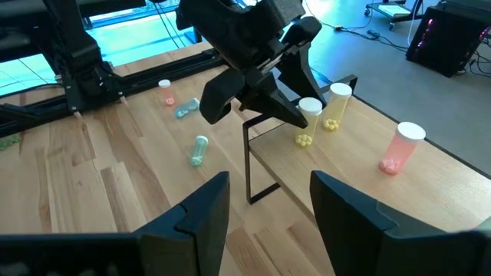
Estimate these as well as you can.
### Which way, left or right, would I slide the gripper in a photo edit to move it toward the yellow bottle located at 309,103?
Right

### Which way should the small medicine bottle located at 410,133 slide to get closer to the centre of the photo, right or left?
Left

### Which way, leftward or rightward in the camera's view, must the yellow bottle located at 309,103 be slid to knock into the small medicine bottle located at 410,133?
Rightward

